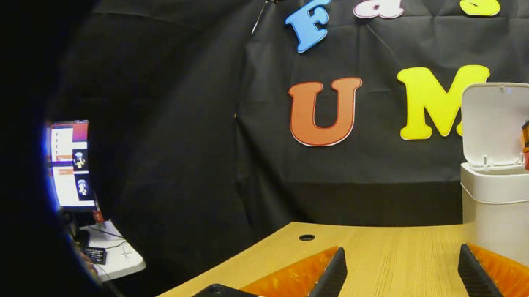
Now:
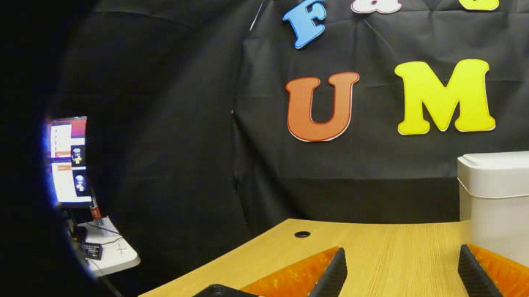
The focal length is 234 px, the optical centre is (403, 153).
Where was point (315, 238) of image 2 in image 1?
[320, 241]
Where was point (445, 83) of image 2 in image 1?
[446, 89]
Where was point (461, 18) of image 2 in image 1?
[462, 23]
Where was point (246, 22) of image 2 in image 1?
[247, 25]
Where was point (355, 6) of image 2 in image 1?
[358, 10]
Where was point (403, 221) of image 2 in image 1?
[405, 224]
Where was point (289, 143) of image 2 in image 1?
[292, 147]
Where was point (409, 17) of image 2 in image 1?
[411, 23]
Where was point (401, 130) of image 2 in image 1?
[403, 135]
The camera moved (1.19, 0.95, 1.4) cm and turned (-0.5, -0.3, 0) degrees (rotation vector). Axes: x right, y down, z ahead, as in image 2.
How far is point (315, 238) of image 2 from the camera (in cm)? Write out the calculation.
Match in image 1: (320, 241)
Lens distortion: too large to triangulate
Estimated depth ≈ 58.0 cm
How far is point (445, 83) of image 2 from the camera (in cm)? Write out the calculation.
Match in image 1: (446, 89)
Lens distortion: too large to triangulate
Estimated depth ≈ 74.5 cm
